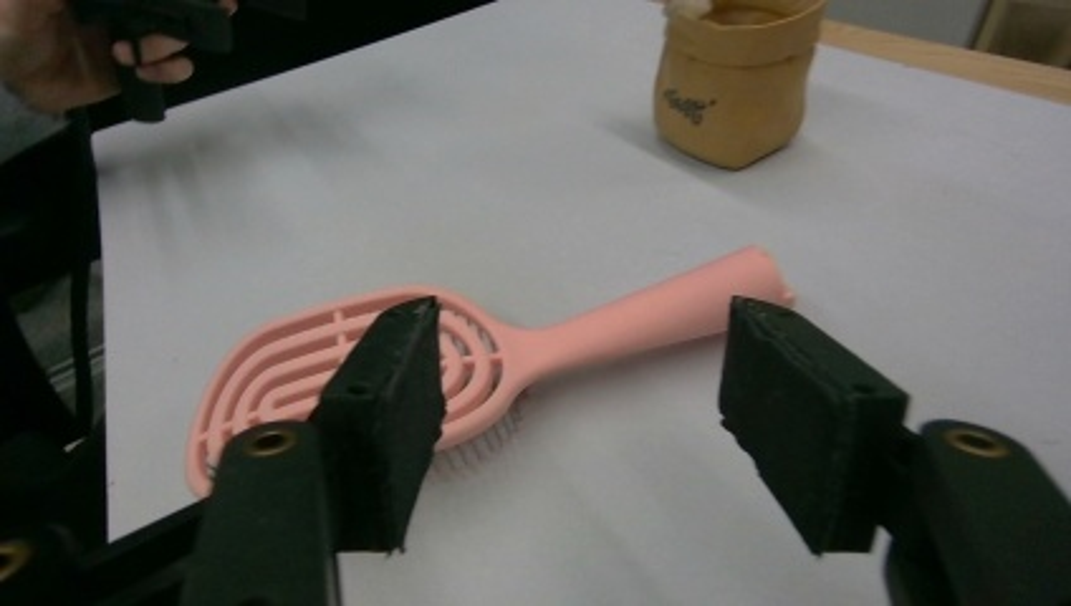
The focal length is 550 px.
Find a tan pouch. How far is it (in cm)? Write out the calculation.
Pixel: (738, 51)
Endpoints: (659, 61), (805, 90)
Span in pixels = √((805 - 659)² + (90 - 61)²) = 149 px
Actual span ≈ 7.8 cm
Distance = focal length × actual span / span in pixels = 550 × 7.8 / 149 = 28.8 cm
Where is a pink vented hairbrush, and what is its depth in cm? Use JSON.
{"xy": [501, 357], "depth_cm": 19.7}
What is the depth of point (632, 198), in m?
0.301
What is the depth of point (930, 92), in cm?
33.9
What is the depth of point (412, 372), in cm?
8.2
